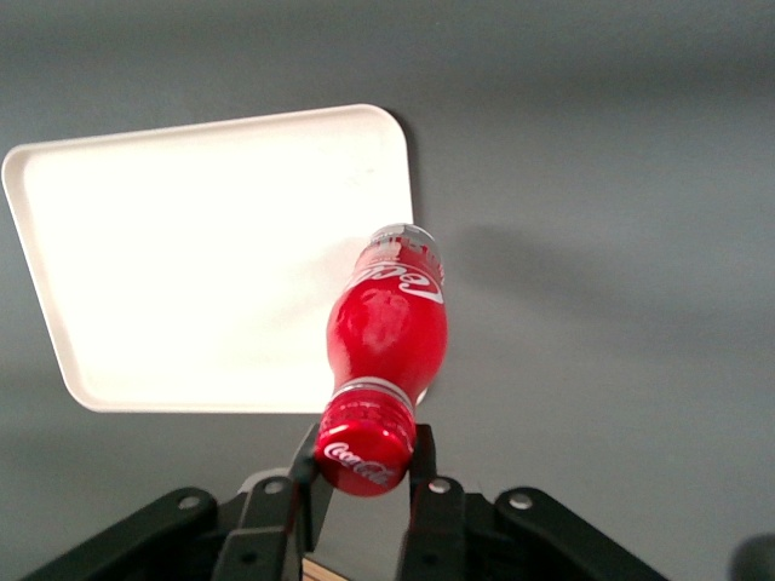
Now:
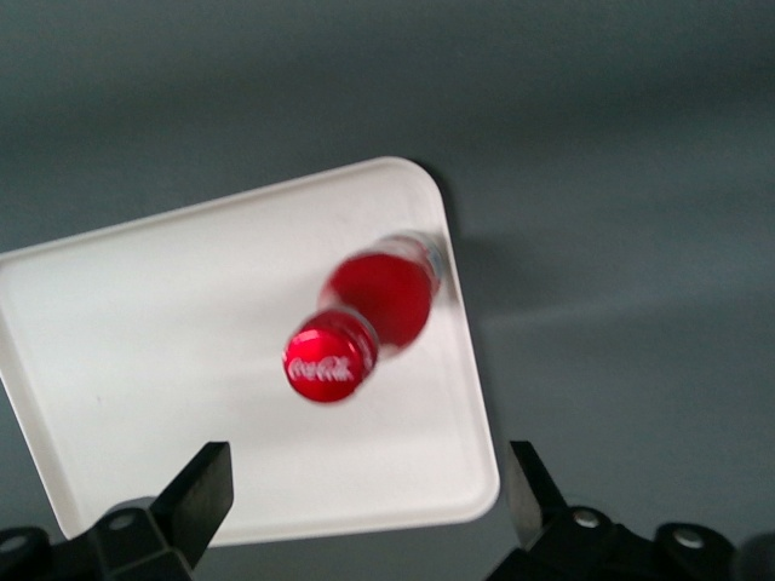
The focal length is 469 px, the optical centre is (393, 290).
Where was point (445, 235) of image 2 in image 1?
[407, 180]
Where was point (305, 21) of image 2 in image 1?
out of view
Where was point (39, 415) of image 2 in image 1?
[52, 288]
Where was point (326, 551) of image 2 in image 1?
[281, 429]
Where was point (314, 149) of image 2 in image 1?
[307, 89]
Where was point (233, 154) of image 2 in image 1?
[238, 83]
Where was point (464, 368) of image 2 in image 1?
hidden
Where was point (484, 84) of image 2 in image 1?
[455, 53]
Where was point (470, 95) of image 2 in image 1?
[442, 60]
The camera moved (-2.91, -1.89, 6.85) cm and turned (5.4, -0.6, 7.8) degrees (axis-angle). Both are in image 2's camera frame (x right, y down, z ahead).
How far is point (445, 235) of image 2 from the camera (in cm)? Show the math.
Same point in image 1: (407, 180)
Lens distortion: small
With the camera's turn undone = (407, 180) rotated by (-5.4, 0.6, -7.8) degrees = (400, 224)
Disparity in x = 400 - 445 = -45 px
Pixels from centre = 400 - 393 = 7 px
Depth = (focal length * move right - pixels from centre * move ahead) / disparity = (469 * (-2.91) - 7 * 6.85) / (-45) = (-1364.79 - 47.95) / (-45) = -1412.74 / (-45) = 31.4 cm
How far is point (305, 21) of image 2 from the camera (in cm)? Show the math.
Same point in image 1: out of view, so can't triangulate
Depth by eye: about 29.1 cm
